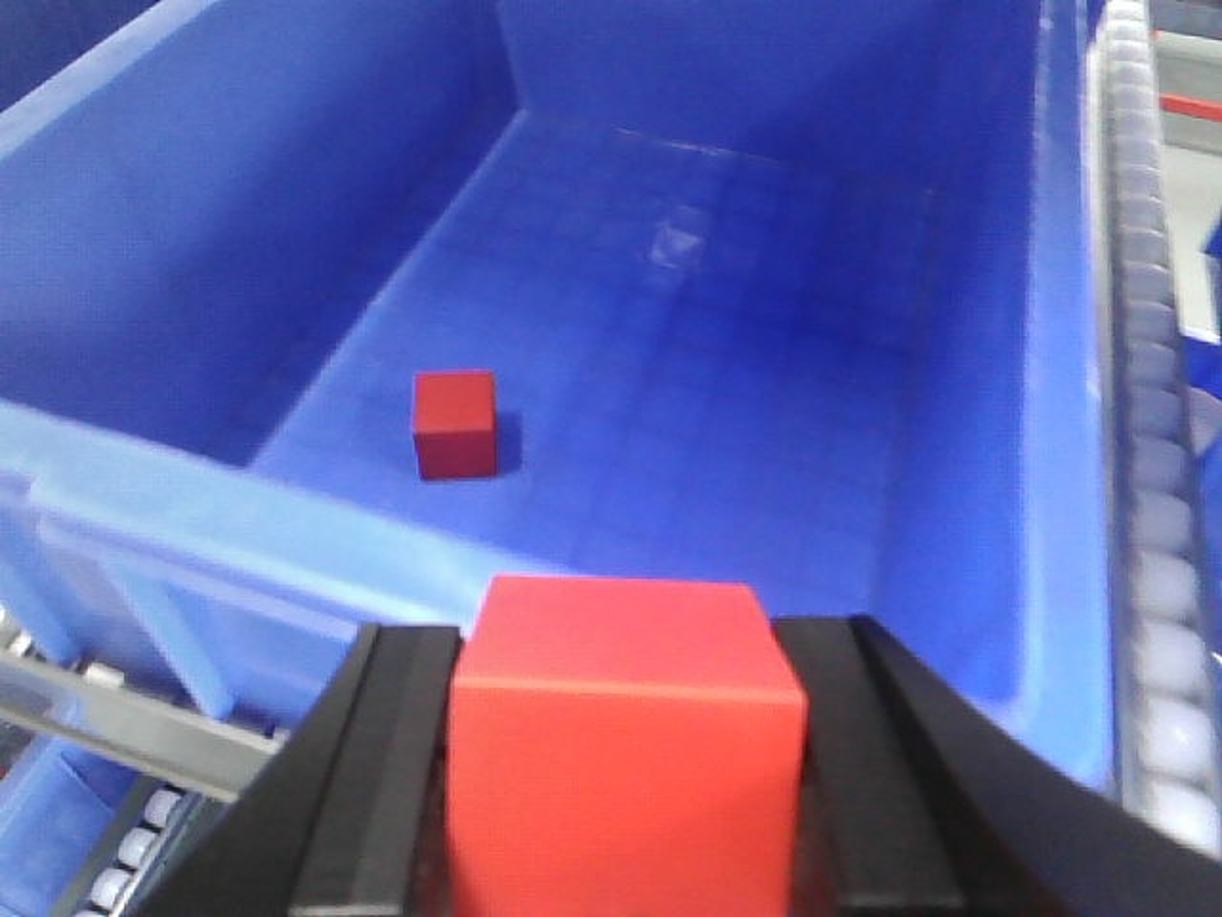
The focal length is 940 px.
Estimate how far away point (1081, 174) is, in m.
0.319
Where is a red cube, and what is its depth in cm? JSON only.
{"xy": [455, 402], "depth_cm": 41.7}
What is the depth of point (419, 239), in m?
0.545
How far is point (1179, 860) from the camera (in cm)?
6.5
